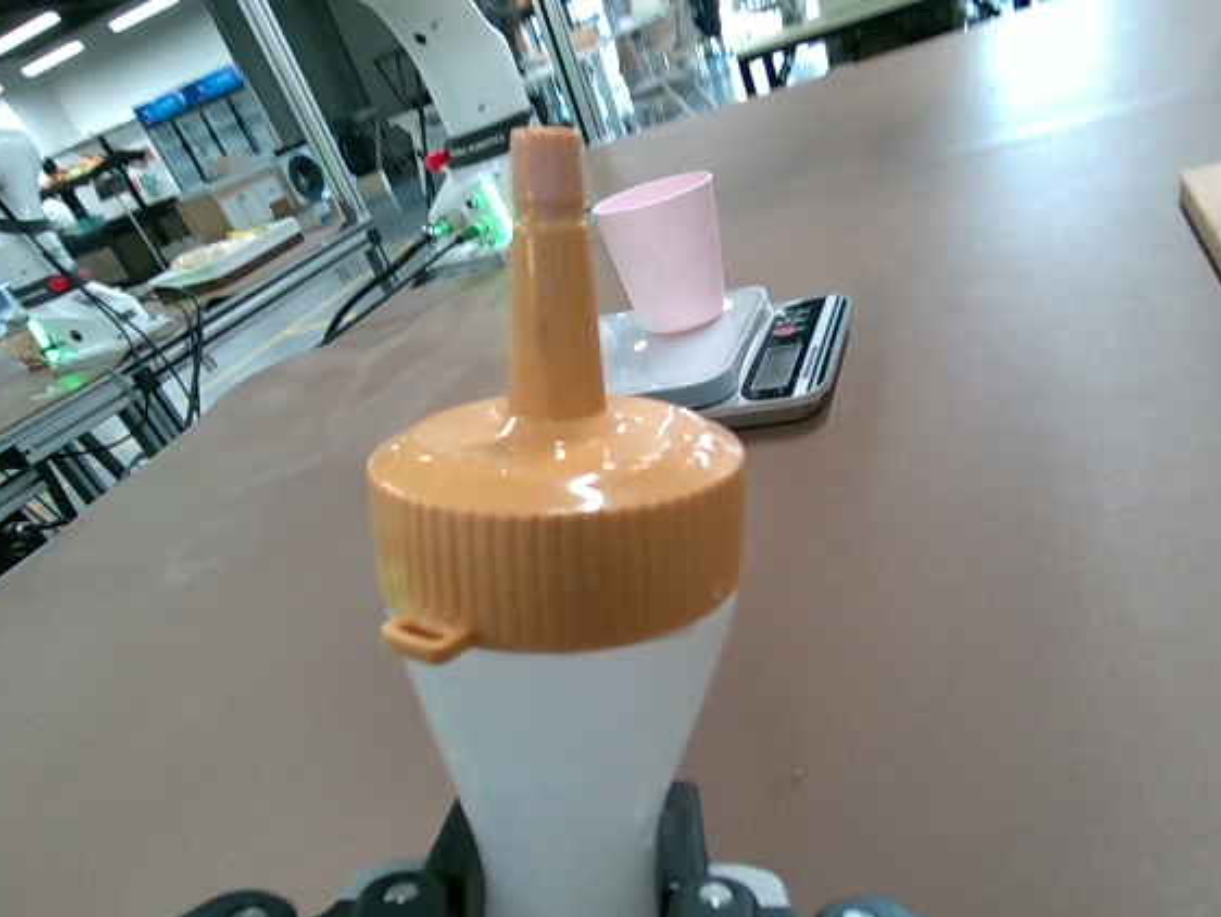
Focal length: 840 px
How wide does the hand have to open to take the pink cup? Reply in plain English. Around 0.063 m, I'd say.
Longest side of the pink cup — how long? Reply in plain English. About 0.100 m.
If I'm looking through this camera, how far away is the orange cap? Reply in plain English. It's roughly 0.095 m from the lens.
